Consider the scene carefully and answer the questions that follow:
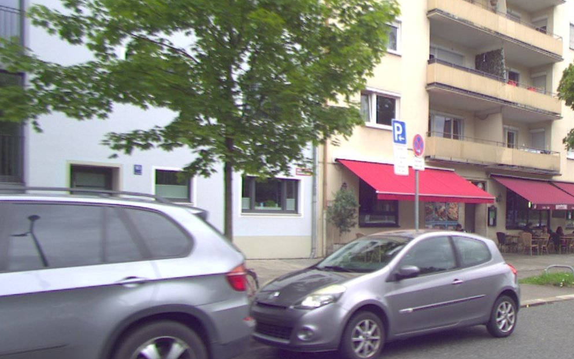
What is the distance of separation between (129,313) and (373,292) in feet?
9.01

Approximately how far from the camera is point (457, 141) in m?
22.3

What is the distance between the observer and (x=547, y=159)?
25.7 metres

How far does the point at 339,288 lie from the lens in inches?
245

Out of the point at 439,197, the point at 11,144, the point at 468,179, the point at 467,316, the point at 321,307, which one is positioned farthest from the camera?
the point at 468,179

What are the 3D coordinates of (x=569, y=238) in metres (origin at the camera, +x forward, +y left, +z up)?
(24.50, -12.85, -2.51)

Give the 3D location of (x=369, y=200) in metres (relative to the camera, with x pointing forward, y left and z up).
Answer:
(20.35, -2.99, -0.72)

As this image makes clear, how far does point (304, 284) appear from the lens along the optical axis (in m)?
6.56

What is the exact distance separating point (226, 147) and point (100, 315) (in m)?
4.71

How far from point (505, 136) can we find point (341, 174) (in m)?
9.05

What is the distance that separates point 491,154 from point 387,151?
18.4 ft

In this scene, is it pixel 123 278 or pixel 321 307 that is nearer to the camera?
pixel 123 278

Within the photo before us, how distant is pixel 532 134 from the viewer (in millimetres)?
27939

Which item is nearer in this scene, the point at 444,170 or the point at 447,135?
the point at 444,170

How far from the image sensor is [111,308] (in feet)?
15.0

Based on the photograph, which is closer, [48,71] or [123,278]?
[123,278]

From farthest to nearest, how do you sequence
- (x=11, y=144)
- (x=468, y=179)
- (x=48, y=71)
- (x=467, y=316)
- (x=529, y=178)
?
(x=529, y=178)
(x=468, y=179)
(x=11, y=144)
(x=48, y=71)
(x=467, y=316)

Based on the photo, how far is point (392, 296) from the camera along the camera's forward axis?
649 cm

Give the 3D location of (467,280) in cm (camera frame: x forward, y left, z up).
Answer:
(716, -236, -126)

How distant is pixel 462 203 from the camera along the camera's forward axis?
23448 millimetres

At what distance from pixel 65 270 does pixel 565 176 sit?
2768 centimetres

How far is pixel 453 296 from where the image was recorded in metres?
6.93

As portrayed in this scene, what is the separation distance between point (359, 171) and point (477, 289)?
1152cm
